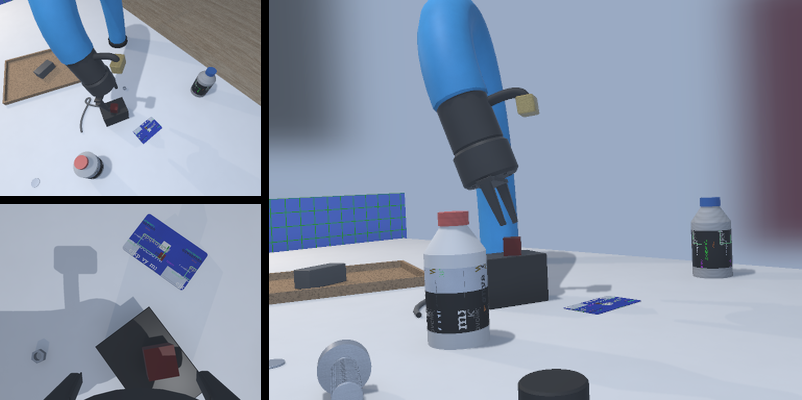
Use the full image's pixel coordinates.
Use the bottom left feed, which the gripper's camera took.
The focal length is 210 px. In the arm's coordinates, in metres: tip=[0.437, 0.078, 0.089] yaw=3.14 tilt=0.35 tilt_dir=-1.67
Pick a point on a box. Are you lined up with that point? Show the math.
Box: at (131, 358)
Spot straight below the gripper: (137, 365)
Gap right in the image ≈ -0.004 m
Gap up in the image ≈ 0.006 m
Image right, in the arm's axes = (cos(yaw), sin(yaw)) = (cos(3.14), sin(3.14)) = (-1.000, 0.002)
Image up, in the arm's axes = (-sin(yaw), cos(yaw)) = (-0.002, -1.000)
Move = gap right × image right + gap up × image up = -0.004 × (-1.000, 0.002) + 0.006 × (-0.002, -1.000) = (0.004, -0.006) m
New position = tip + move = (0.437, 0.078) + (0.004, -0.006) = (0.441, 0.072) m
Distance to move = √(0.004² + (-0.006)²) = 0.007 m
Lined up (within 0.02 m)? 0.007 < 0.02, so yes
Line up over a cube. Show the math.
Cube: at (160, 361)
Spot straight below the gripper: (137, 365)
Gap right in the image ≈ 0.017 m
Gap up in the image ≈ 0.006 m
Image right, in the arm's axes = (cos(yaw), sin(yaw)) = (cos(3.14), sin(3.14)) = (-1.000, 0.002)
Image up, in the arm's axes = (-sin(yaw), cos(yaw)) = (-0.002, -1.000)
Move = gap right × image right + gap up × image up = 0.017 × (-1.000, 0.002) + 0.006 × (-0.002, -1.000) = (-0.017, -0.006) m
New position = tip + move = (0.437, 0.078) + (-0.017, -0.006) = (0.420, 0.072) m
Distance to move = √((-0.017)² + (-0.006)²) = 0.018 m
Already lined up (within 0.02 m)? 0.018 < 0.02, so yes
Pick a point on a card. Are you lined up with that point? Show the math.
Card: at (165, 251)
Spot straight below the gripper: (137, 365)
Gap right in the image ≈ 0.038 m
Gap up in the image ≈ 0.117 m
Image right, in the arm's axes = (cos(yaw), sin(yaw)) = (cos(3.14), sin(3.14)) = (-1.000, 0.002)
Image up, in the arm's axes = (-sin(yaw), cos(yaw)) = (-0.002, -1.000)
Move = gap right × image right + gap up × image up = 0.038 × (-1.000, 0.002) + 0.117 × (-0.002, -1.000) = (-0.038, -0.117) m
New position = tip + move = (0.437, 0.078) + (-0.038, -0.117) = (0.399, -0.039) m
Distance to move = √((-0.038)² + (-0.117)²) = 0.123 m
Lined up (within 0.02 m)? 0.123 ≥ 0.02, so no
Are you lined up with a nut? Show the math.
Nut: at (35, 358)
Spot straight below the gripper: (137, 365)
Gap right in the image ≈ -0.108 m
Gap up in the image ≈ 0.000 m
Image right, in the arm's axes = (cos(yaw), sin(yaw)) = (cos(3.14), sin(3.14)) = (-1.000, 0.002)
Image up, in the arm's axes = (-sin(yaw), cos(yaw)) = (-0.002, -1.000)
Move = gap right × image right + gap up × image up = -0.108 × (-1.000, 0.002) + 0.000 × (-0.002, -1.000) = (0.108, 0.000) m
New position = tip + move = (0.437, 0.078) + (0.108, 0.000) = (0.545, 0.078) m
Distance to move = √(0.108² + 0.000²) = 0.108 m
Lined up (within 0.02 m)? 0.108 ≥ 0.02, so no
